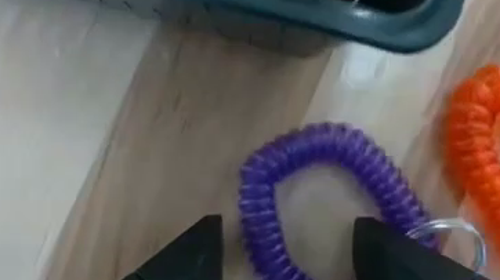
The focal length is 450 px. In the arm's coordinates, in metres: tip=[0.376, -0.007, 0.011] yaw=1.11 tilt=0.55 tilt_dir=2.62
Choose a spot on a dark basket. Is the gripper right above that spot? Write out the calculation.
Dark basket: at (214, 3)
Spot straight below the gripper: (285, 242)
Gap right in the picture ≈ -0.016 m
Gap up in the picture ≈ 0.031 m
Picture right, in the arm's axes = (cos(yaw), sin(yaw)) = (cos(1.11), sin(1.11)) = (0.445, 0.896)
Picture up, in the arm's axes = (-sin(yaw), cos(yaw)) = (-0.896, 0.445)
Move = gap right · picture right + gap up · picture up = -0.016 · (0.445, 0.896) + 0.031 · (-0.896, 0.445) = (-0.035, -0.001) m
New position = tip + move = (0.376, -0.007) + (-0.035, -0.001) = (0.341, -0.008) m
Length of the move = √((-0.035)² + (-0.001)²) = 0.035 m
Lined up (within 0.02 m)? 0.035 ≥ 0.02, so no
